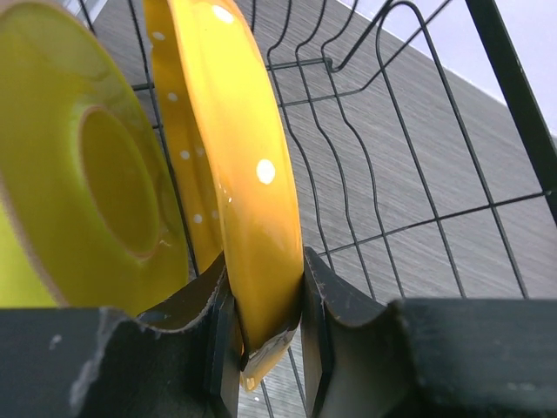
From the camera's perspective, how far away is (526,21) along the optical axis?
0.307 metres

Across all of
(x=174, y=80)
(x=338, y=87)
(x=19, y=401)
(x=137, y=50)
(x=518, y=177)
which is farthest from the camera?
(x=518, y=177)

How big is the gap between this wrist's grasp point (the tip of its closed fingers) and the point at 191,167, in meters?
0.076

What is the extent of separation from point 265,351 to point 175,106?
12.6 centimetres

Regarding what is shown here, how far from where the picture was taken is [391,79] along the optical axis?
1.174ft

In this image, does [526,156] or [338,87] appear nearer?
[338,87]

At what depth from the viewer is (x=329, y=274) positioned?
10.5 centimetres

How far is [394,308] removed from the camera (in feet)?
0.121

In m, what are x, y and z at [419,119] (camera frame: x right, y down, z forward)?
(0.148, -0.097, 0.360)

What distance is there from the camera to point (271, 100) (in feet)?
0.310

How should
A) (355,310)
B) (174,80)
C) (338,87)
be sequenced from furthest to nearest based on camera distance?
(338,87) → (174,80) → (355,310)

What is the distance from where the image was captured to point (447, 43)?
353 millimetres

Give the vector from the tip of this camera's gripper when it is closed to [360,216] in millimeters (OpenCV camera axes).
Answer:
(80, -13, 172)

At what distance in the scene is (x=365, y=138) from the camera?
1.107ft

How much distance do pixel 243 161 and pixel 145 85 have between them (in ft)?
0.758

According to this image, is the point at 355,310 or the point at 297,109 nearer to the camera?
the point at 355,310

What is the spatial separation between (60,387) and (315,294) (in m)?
0.066

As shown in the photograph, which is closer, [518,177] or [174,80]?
[174,80]

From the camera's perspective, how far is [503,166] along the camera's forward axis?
0.385m

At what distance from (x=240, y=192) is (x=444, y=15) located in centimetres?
34.4

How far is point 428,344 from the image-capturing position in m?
0.032

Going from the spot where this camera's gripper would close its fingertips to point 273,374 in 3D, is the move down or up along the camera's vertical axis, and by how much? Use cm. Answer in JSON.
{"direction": "down", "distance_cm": 11.2}

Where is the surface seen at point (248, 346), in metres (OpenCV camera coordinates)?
(-0.009, 0.040, 0.102)

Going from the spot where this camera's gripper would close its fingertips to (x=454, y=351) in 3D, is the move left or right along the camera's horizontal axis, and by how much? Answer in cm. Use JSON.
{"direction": "right", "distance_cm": 2.0}

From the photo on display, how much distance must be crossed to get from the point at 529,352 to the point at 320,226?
0.899 ft

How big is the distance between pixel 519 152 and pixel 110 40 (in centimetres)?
44.2

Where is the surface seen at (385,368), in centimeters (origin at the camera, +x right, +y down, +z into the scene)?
(1.3, 1.9, 4.0)
